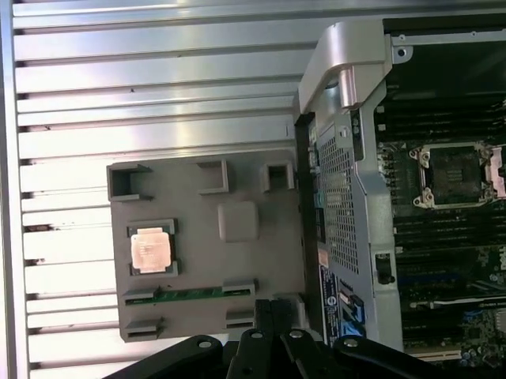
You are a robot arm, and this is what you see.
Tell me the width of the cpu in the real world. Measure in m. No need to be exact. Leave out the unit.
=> 0.04
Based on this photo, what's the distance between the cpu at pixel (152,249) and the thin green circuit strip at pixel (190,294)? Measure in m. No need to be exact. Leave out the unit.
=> 0.06
